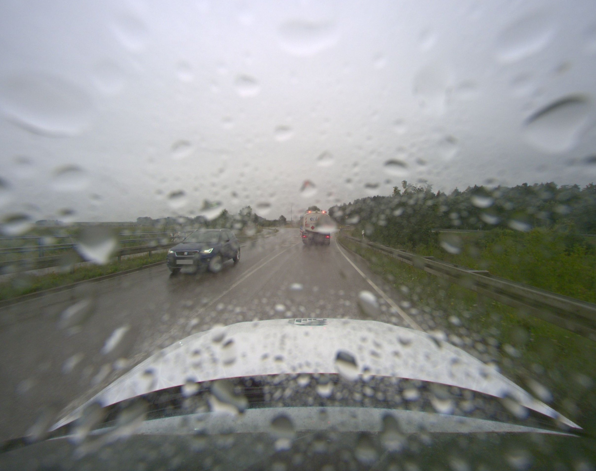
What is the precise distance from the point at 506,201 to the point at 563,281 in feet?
315

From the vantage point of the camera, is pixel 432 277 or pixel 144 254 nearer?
pixel 432 277

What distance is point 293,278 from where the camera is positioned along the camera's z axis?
722 centimetres

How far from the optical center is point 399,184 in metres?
16.4

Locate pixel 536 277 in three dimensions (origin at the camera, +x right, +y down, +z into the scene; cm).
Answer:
(566, 97, 554)

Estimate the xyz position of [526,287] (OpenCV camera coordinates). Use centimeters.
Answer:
(591, 133, 605)

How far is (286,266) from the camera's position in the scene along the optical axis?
9638 mm

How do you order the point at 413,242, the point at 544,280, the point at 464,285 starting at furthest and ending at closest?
the point at 413,242 → the point at 544,280 → the point at 464,285

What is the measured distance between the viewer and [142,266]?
32.3ft

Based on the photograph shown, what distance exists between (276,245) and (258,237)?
14.7 metres

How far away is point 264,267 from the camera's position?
935cm

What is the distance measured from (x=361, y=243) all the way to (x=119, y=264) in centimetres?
1163

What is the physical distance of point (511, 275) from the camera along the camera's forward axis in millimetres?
6215

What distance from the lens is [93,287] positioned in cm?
773

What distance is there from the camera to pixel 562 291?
210 inches

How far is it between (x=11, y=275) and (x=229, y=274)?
5458 mm

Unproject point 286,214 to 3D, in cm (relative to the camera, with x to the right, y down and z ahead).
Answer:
(-101, -182, 2075)

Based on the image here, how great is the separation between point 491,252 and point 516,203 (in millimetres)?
96111

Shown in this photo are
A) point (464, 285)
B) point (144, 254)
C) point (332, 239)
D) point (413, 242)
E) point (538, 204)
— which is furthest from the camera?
point (538, 204)

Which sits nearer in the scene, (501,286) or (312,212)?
(501,286)

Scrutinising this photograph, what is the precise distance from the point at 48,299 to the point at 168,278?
277 centimetres

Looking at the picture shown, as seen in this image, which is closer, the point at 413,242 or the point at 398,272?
the point at 398,272

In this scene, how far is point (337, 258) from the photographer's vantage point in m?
20.3
